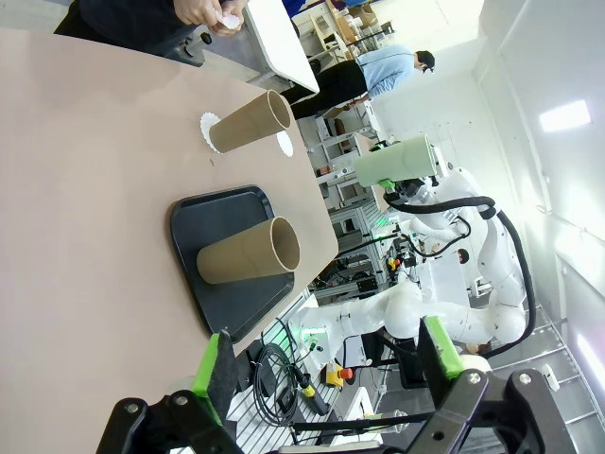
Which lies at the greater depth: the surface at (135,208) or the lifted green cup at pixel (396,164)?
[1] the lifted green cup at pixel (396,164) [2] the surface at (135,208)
1
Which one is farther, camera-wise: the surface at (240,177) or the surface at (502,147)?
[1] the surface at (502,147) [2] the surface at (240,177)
1
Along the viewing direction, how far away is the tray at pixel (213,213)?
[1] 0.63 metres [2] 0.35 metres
1
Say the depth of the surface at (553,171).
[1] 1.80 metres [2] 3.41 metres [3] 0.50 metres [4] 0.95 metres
2
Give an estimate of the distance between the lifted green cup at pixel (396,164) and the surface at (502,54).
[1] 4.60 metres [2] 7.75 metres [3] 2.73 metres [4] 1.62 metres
1
